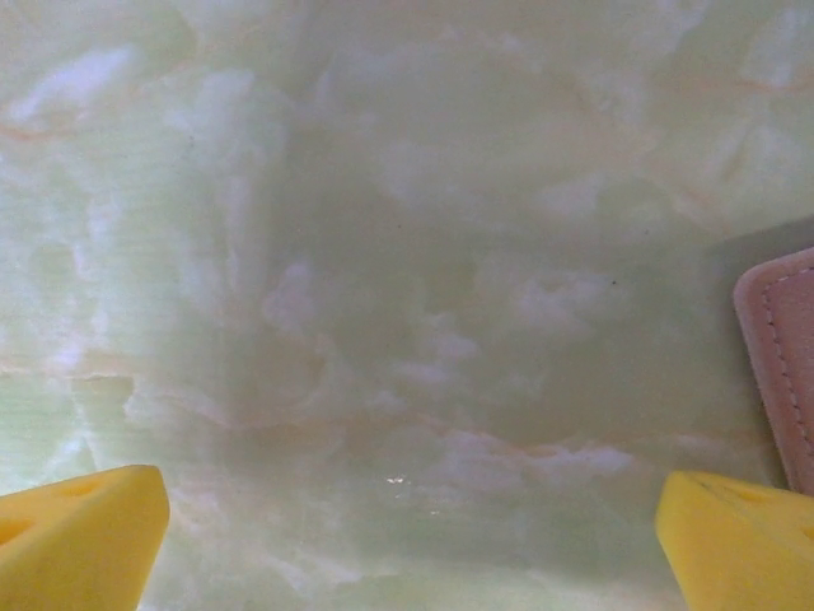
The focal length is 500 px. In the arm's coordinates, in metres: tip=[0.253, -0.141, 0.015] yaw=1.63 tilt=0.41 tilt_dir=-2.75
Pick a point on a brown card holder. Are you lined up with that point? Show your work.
Brown card holder: at (784, 371)
Where the gripper would land: (415, 452)
Gap right in the image ≈ 0.064 m
Gap up in the image ≈ 0.019 m
Image right, in the arm's axes = (cos(yaw), sin(yaw)) = (cos(1.63), sin(1.63)) = (-0.059, 0.998)
Image up, in the arm's axes = (-sin(yaw), cos(yaw)) = (-0.998, -0.059)
Move = gap right × image right + gap up × image up = 0.064 × (-0.059, 0.998) + 0.019 × (-0.998, -0.059) = (-0.023, 0.063) m
New position = tip + move = (0.253, -0.141) + (-0.023, 0.063) = (0.230, -0.078) m
Distance to move = √((-0.023)² + 0.063²) = 0.067 m
Lined up (within 0.02 m)? 0.067 ≥ 0.02, so no
